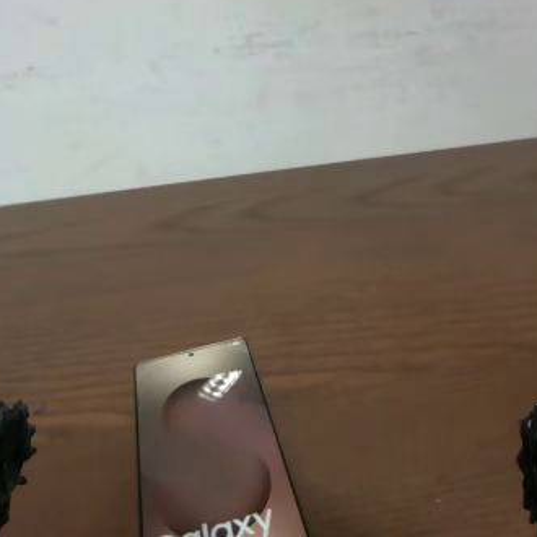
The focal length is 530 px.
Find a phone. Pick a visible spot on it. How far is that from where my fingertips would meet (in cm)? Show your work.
Where the fingertips would meet: at (270, 431), depth ≈ 9.5 cm
Phone: at (215, 487), depth ≈ 26.5 cm
Forward = object depth − fingertip depth = 26.5 − 9.5 = 17.0 cm
Right of the fingertips ≈ -2.9 cm
Down from the fingertips ≈ 8.9 cm
Total distance = √(forward² + right² + down²) = √(17.0² + (-2.9)² + 8.9²) = 19.4 cm
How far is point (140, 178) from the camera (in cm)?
61.2
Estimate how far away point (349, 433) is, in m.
0.300
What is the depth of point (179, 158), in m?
0.608
